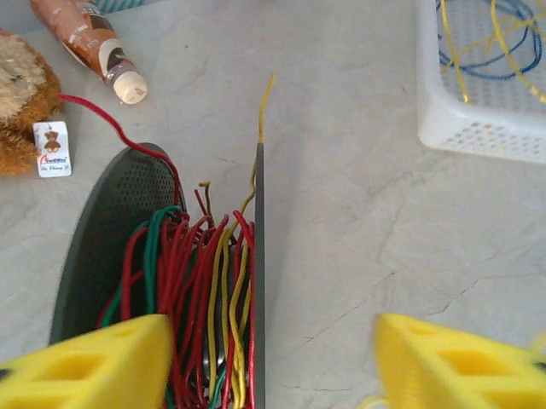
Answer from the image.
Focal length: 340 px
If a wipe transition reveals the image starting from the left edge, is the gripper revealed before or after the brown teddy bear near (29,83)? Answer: After
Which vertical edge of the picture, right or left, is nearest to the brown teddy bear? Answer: Left
